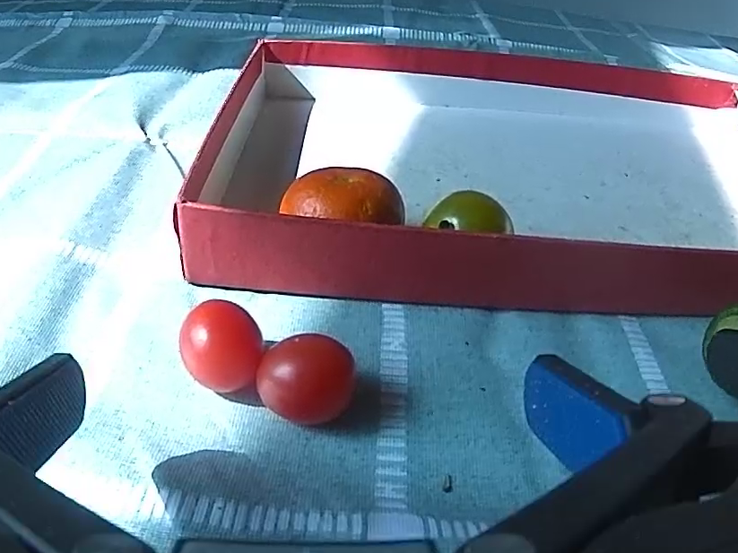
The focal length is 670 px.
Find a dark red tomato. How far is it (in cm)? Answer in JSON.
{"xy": [306, 375], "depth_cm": 17.6}
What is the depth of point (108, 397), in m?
0.188
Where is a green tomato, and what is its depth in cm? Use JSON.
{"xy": [465, 209], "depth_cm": 22.9}
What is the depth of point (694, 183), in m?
0.316
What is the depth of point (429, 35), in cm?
52.1
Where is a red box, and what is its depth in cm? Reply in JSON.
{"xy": [550, 136], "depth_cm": 35.6}
